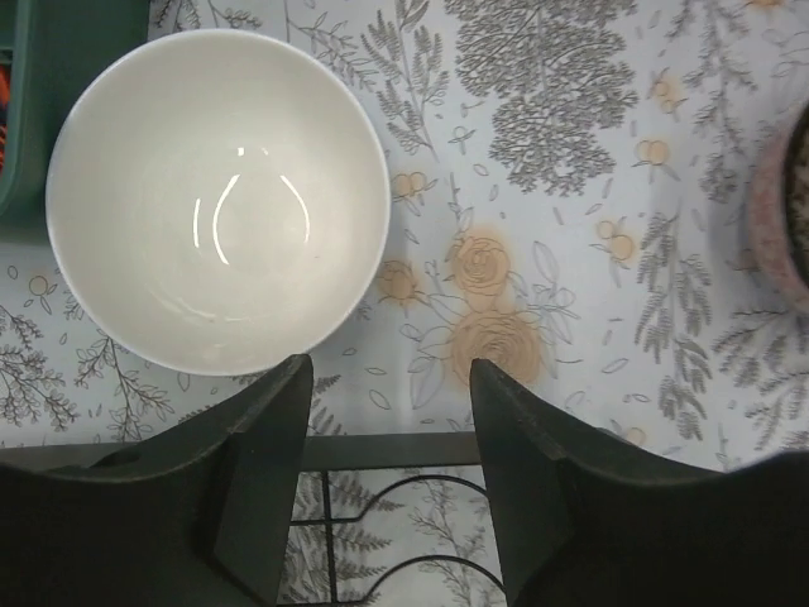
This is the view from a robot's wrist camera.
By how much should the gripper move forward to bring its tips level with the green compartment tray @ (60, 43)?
Something like 9.0 centimeters.

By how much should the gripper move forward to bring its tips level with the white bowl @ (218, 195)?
Something like 10.5 centimeters.

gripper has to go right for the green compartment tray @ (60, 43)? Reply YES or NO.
NO

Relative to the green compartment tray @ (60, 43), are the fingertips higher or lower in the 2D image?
The fingertips are lower in the 2D image.

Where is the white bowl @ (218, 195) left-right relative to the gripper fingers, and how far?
Around 8.1 centimeters to the left.

